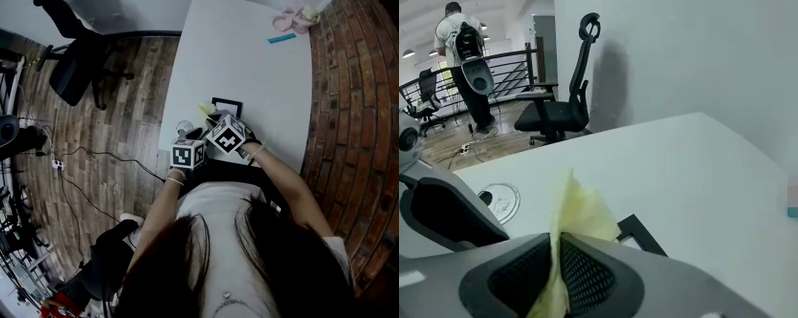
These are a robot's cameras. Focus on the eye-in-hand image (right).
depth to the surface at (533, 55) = 2.609 metres
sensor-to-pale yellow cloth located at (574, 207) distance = 0.117 metres
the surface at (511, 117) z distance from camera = 2.015 metres
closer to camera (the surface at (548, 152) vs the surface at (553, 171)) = the surface at (553, 171)
